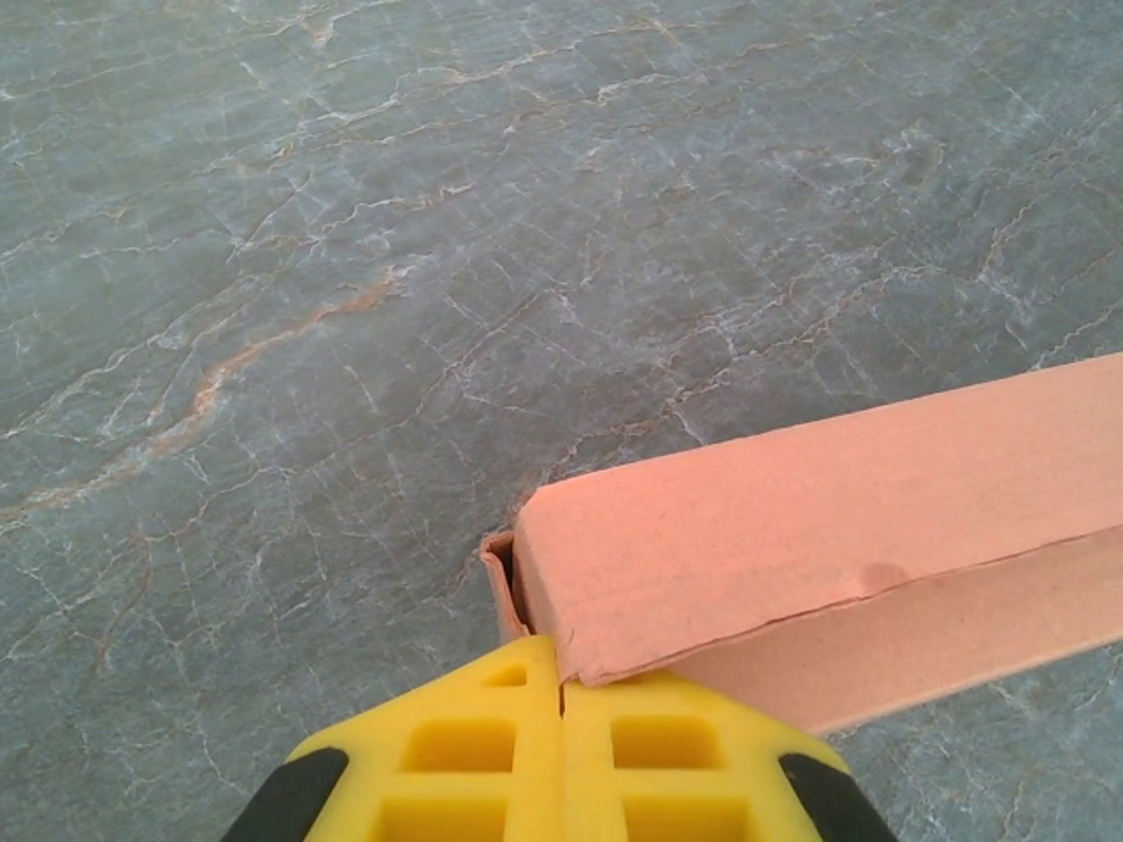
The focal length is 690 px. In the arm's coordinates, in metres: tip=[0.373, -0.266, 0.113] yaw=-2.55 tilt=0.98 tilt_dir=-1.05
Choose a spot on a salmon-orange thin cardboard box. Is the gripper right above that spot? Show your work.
Salmon-orange thin cardboard box: pixel (851, 569)
Going straight down, the gripper lands at: (561, 678)
Error right in the image ~ 0.034 m
Error up in the image ~ 0.010 m
Image right, in the arm's axes = (cos(yaw), sin(yaw)) = (cos(-2.55), sin(-2.55)) = (-0.830, -0.558)
Image up, in the arm's axes = (-sin(yaw), cos(yaw)) = (0.558, -0.830)
Move = error right * image right + error up * image up = 0.034 * (-0.830, -0.558) + 0.010 * (0.558, -0.830) = (-0.023, -0.027) m
Target = tip + move = (0.373, -0.266) + (-0.023, -0.027) = (0.350, -0.293) m
Length of the move = sqrt((-0.023)**2 + (-0.027)**2) = 0.035 m
Lined up (within 0.02 m)? 0.035 >= 0.02, so no
